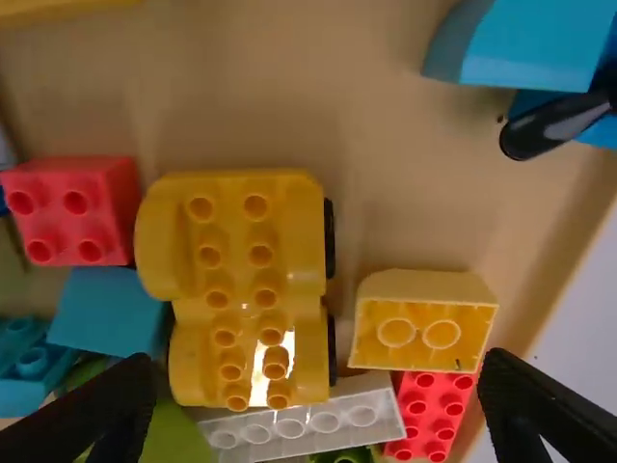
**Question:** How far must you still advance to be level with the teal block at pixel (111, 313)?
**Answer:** Around 3.1 cm to go.

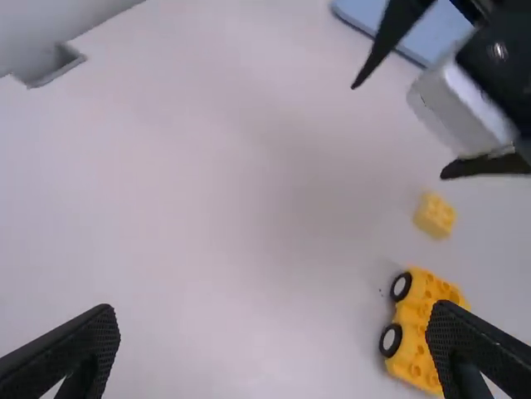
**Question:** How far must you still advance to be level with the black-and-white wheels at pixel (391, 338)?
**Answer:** Around 11.4 cm to go.

